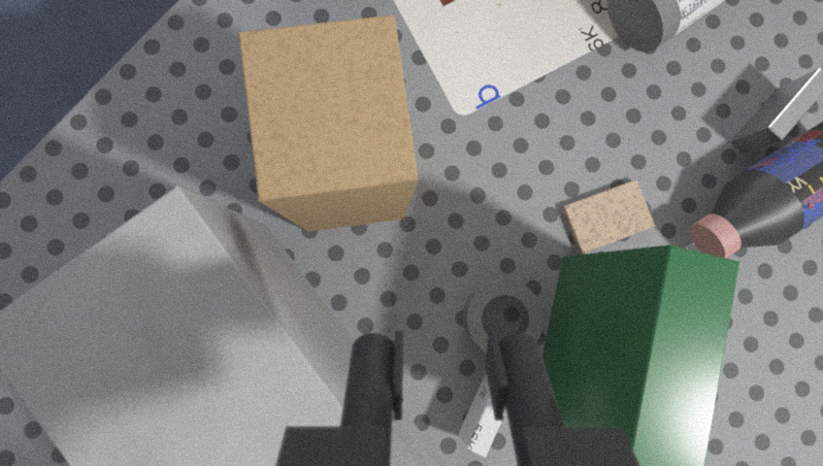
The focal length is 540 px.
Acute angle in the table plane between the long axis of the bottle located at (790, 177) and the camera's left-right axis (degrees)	32
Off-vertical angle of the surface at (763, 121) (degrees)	0
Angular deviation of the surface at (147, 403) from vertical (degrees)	90
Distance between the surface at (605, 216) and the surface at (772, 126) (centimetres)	12
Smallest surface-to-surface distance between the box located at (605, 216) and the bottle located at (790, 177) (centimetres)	2
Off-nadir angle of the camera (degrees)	6
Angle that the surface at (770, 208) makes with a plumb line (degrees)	62
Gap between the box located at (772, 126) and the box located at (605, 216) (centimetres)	8
